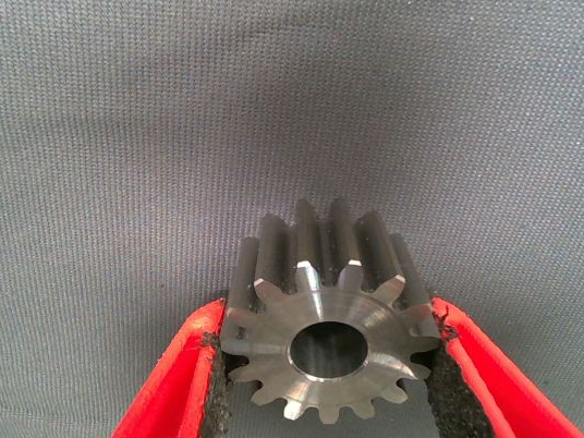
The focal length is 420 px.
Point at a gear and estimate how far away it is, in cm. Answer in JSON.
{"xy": [294, 317], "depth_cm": 7.7}
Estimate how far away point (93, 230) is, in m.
0.10
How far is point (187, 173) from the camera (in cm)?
9.0
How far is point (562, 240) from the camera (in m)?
0.10
